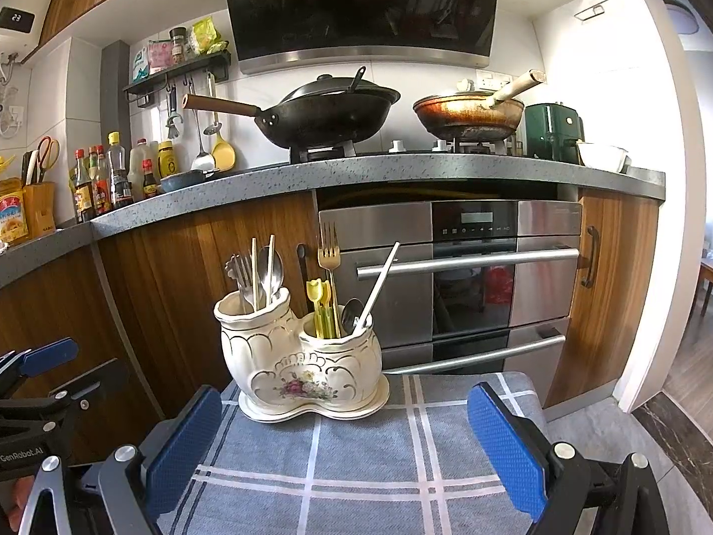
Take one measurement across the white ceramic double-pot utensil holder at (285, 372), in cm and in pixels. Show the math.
Actual size ≈ 16.6 cm
Edge pixels: (226, 362), (379, 347)
Size in the image = √((379 − 226)² + (362 − 347)²) = 154 px
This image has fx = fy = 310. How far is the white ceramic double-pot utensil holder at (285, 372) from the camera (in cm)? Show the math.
Depth = focal length × actual size / size in the image = 310 × 16.6 / 154 = 33.4 cm
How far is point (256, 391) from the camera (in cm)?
31.8
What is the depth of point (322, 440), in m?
0.33
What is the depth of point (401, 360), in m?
0.64
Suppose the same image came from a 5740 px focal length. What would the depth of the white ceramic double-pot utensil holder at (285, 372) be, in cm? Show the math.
Depth = focal length × actual size / size in the image = 5740 × 16.6 / 154 = 618.7 cm
